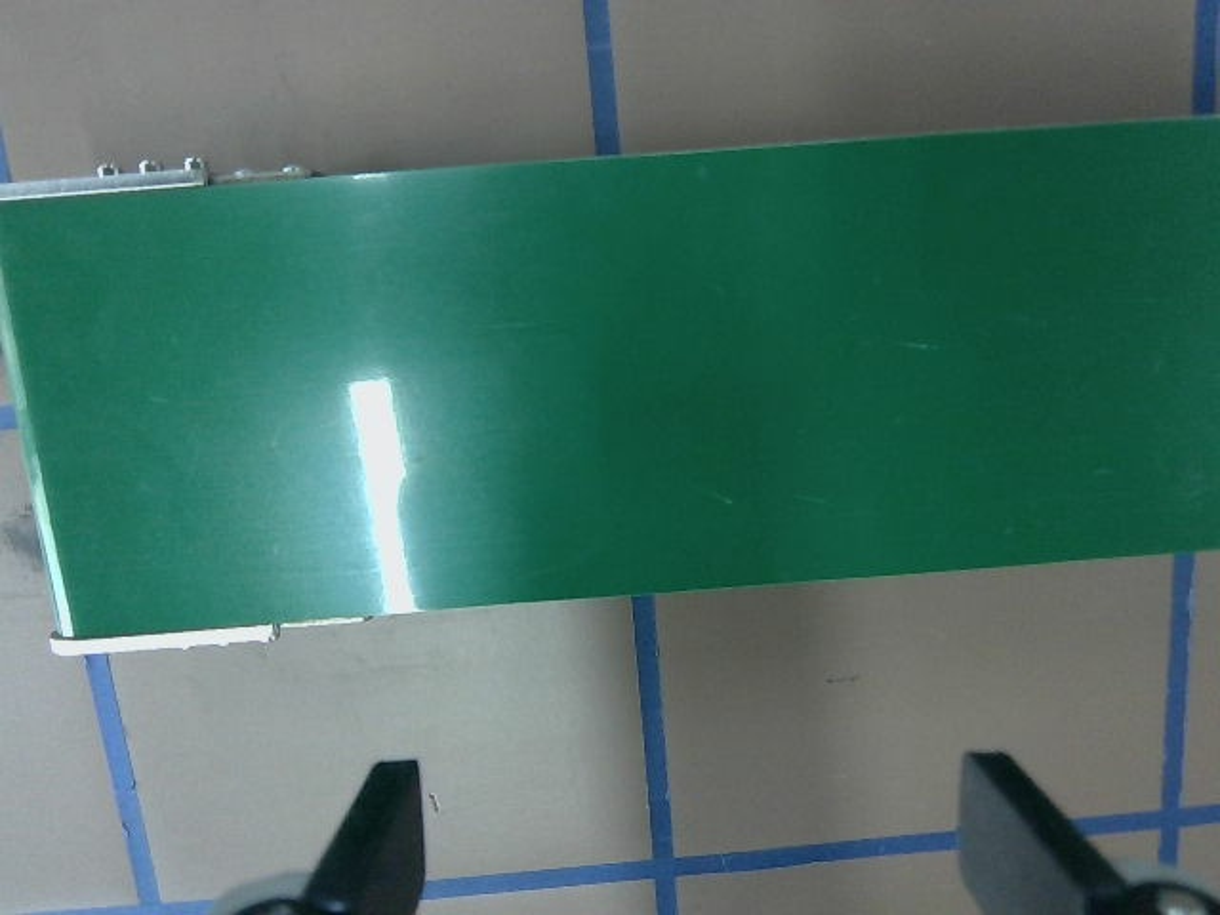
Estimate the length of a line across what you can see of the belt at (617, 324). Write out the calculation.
Physical size ≈ 14.9 cm
Opposite edges: (604, 160), (640, 591)
Apparent size = √((640 − 604)² + (591 − 160)²) = 433 px
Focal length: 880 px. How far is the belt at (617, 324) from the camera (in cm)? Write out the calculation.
Depth = focal length × physical size / apparent size = 880 × 14.9 / 433 = 30.3 cm
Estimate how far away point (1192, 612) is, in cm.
39.7
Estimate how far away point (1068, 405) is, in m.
0.31
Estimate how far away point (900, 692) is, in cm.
40.1
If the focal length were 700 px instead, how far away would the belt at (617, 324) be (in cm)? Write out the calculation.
Depth = focal length × physical size / apparent size = 700 × 14.9 / 433 = 24.1 cm
